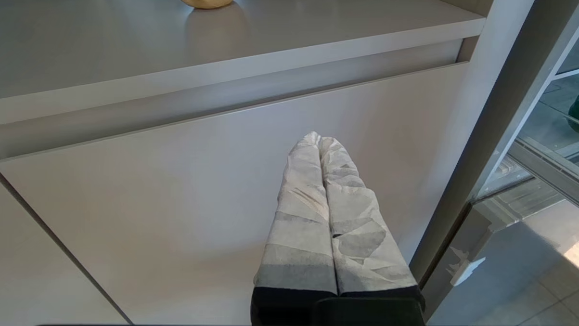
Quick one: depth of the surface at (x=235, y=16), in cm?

32.5 centimetres or so.

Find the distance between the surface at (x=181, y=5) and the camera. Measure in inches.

It's 13.7 inches away.

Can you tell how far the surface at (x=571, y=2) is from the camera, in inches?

12.9 inches.

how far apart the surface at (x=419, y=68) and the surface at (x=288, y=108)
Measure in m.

Just about 0.158 metres.

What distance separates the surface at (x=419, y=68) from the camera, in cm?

It's about 34.5 centimetres away.

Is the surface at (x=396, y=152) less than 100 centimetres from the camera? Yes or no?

Yes

